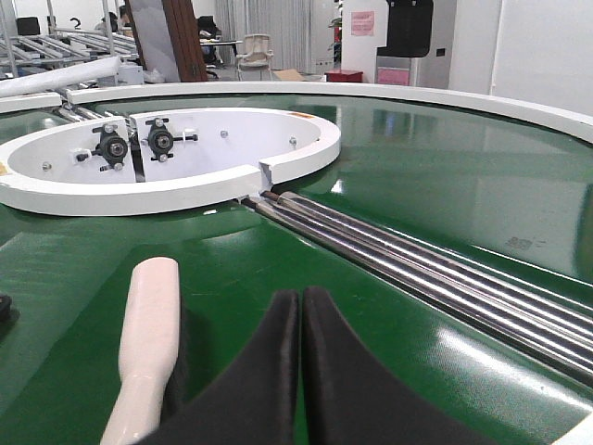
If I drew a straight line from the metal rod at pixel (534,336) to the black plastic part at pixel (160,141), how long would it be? Approx. 94 centimetres
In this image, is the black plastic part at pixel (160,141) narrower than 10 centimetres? Yes
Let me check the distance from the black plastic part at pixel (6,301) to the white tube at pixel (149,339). Approx. 21 centimetres
